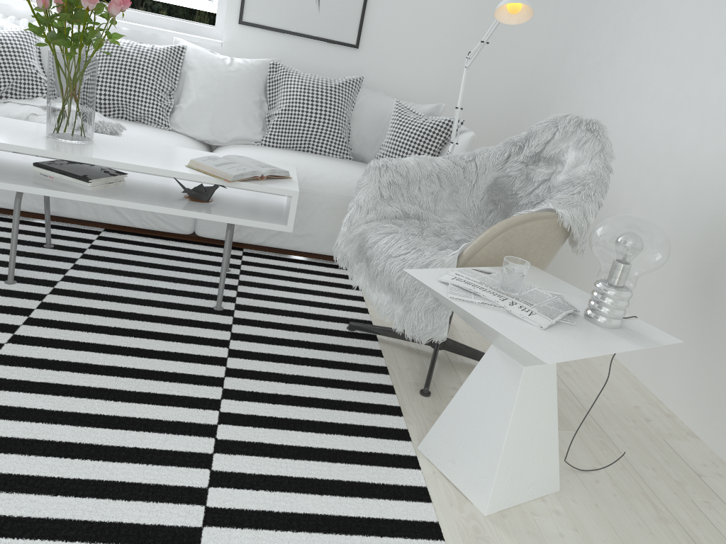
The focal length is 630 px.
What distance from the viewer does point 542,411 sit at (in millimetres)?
1650

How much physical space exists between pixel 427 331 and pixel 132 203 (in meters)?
1.14

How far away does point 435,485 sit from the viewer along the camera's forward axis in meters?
1.67

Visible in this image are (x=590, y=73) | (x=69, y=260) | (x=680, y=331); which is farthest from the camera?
(x=590, y=73)

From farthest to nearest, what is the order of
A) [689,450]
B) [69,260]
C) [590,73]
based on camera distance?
[590,73], [69,260], [689,450]

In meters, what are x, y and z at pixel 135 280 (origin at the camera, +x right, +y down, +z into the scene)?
(-0.91, 0.03, 2.53)

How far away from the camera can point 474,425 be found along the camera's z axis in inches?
65.6

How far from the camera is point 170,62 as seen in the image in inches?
131

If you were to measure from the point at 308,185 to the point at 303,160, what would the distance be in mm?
214

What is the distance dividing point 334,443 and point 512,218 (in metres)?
0.84

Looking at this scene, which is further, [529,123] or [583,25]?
[529,123]

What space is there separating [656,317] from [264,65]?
2352 millimetres

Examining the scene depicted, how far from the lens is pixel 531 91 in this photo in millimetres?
4036

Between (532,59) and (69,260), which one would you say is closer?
(69,260)

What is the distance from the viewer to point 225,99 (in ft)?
10.8

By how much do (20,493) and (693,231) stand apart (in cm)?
233

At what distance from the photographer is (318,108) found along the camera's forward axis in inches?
132

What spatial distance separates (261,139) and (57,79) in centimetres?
125

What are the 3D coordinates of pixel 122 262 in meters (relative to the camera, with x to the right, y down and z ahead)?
(-1.02, -0.04, 2.67)

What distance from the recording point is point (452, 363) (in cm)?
239

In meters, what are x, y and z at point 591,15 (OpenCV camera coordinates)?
(1.24, -1.39, 3.40)

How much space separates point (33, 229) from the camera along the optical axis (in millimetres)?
2829

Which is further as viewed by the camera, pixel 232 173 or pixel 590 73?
pixel 590 73
